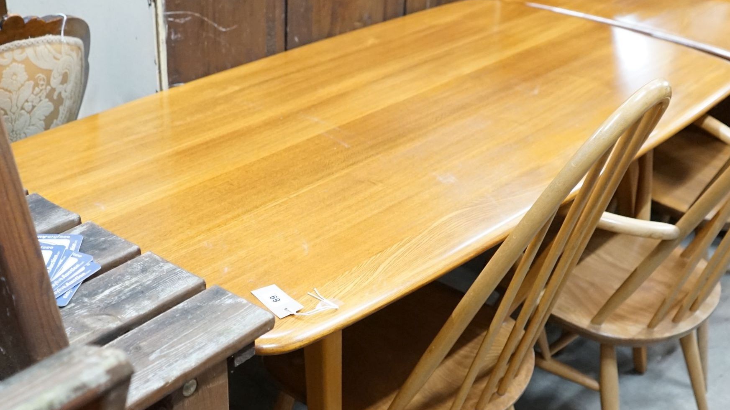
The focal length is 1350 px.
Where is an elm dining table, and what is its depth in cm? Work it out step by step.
Position in the image: (357, 177)
Edges: (146, 249), (723, 60)
Apparent size = √((723 − 146)² + (249 − 60)²) = 607 px
Real size ≈ 106.3 cm
Depth = focal length × real size ÷ apparent size = 1350 × 106.3 ÷ 607 = 236.4 cm
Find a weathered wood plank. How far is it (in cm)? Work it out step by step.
Position in the image: (189, 342)
Edges: (129, 387), (255, 305)
Apparent size = √((255 − 129)² + (387 − 305)²) = 150 px
Real size ≈ 19.9 cm
Depth = focal length × real size ÷ apparent size = 1350 × 19.9 ÷ 150 = 179.1 cm
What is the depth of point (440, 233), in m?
2.169
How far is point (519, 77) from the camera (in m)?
2.794
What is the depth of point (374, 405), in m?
2.319
